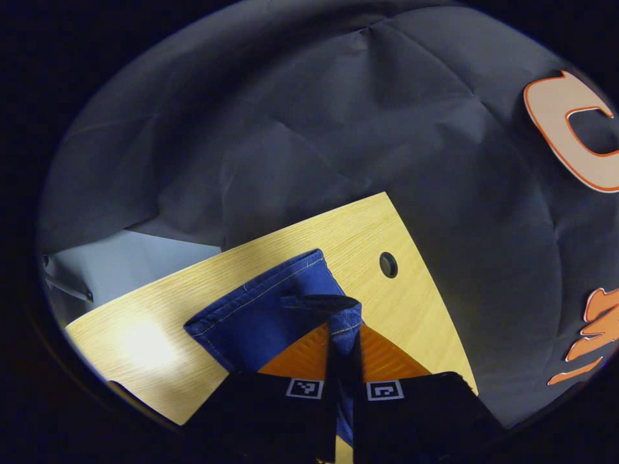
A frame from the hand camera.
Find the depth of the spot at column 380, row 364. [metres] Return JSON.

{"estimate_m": 0.079}

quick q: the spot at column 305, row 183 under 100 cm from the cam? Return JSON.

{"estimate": true}

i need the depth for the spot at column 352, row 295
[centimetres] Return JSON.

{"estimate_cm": 31.5}

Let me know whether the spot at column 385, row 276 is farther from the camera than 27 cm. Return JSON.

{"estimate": true}

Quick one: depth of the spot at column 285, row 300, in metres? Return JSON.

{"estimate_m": 0.236}

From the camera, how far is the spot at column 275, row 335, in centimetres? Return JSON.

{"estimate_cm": 22.0}

